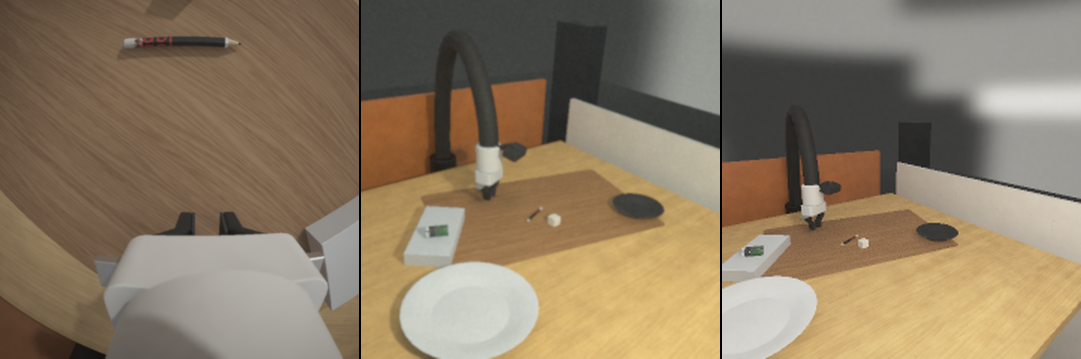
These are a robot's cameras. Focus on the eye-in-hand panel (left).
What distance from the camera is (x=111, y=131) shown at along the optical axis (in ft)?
0.54

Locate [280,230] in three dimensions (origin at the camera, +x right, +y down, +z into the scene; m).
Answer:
(0.087, 0.044, 0.174)

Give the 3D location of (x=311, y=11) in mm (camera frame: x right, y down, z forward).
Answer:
(112, -147, 127)

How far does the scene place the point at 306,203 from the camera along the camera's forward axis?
167mm

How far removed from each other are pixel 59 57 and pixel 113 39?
52 mm

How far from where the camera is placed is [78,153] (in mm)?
169

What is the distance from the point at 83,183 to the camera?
175mm

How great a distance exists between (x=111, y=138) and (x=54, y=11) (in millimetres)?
142

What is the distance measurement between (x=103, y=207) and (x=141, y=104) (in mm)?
90

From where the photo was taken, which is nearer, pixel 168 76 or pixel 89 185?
pixel 168 76

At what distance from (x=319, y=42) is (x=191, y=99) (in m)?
0.12

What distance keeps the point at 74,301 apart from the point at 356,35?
1.345 ft

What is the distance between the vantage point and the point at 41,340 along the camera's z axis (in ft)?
0.94

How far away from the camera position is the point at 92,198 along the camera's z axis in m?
0.18

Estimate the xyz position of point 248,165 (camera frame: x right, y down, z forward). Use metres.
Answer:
(0.053, -0.011, 0.163)

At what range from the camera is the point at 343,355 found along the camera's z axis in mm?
231

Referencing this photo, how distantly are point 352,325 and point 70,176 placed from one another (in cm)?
42.6

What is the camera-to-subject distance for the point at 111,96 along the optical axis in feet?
0.51

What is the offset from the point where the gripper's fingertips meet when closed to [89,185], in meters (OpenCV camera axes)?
(-0.095, -0.027, 0.027)

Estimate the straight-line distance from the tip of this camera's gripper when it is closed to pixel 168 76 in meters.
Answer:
0.11

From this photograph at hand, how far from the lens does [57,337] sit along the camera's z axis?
31.3cm
